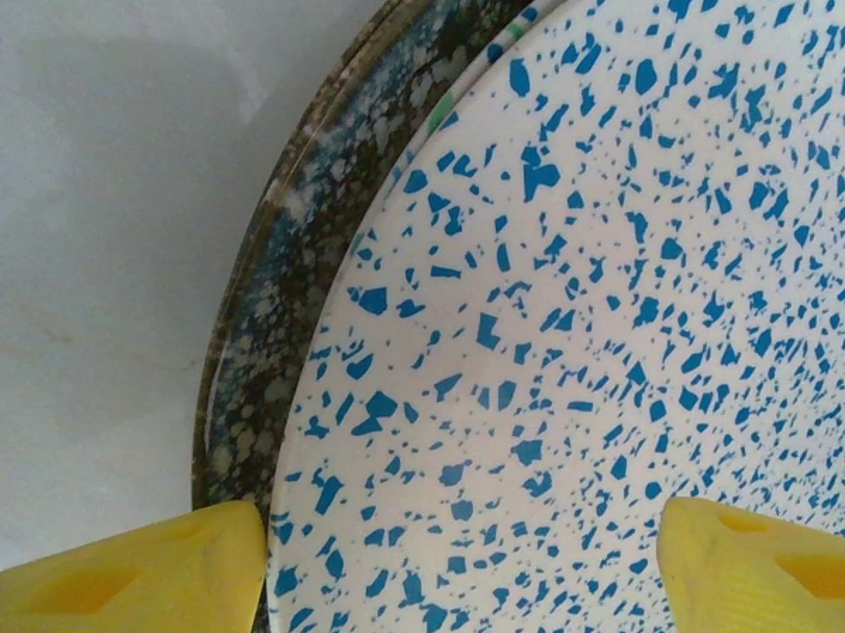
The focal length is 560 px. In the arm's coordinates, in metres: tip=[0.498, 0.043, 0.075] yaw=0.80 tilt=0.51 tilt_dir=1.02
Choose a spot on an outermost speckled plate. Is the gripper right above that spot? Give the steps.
Outermost speckled plate: at (617, 300)
Where the gripper would land: (410, 466)
Offset right in the picture ≈ 0.051 m
Offset up in the picture ≈ 0.027 m
Picture right, in the arm's axes = (cos(yaw), sin(yaw)) = (cos(0.80), sin(0.80)) = (0.697, 0.717)
Picture up, in the arm's axes = (-sin(yaw), cos(yaw)) = (-0.717, 0.697)
Move = offset right × picture right + offset up × picture up = 0.051 × (0.697, 0.717) + 0.027 × (-0.717, 0.697) = (0.016, 0.055) m
New position = tip + move = (0.498, 0.043) + (0.016, 0.055) = (0.514, 0.098) m
Length of the move = √(0.016² + 0.055²) = 0.057 m
Lined up (within 0.02 m)? 0.057 ≥ 0.02, so no
